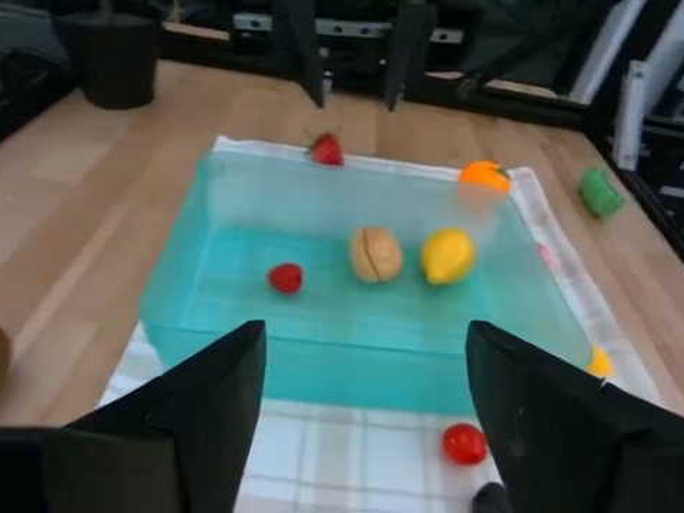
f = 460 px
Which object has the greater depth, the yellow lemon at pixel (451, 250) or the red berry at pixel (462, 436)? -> yellow lemon
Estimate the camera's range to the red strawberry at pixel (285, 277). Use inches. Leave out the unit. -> 13.5
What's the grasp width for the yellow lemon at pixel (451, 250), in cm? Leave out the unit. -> 4.2
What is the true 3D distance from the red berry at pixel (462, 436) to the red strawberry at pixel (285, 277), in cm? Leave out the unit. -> 16.1
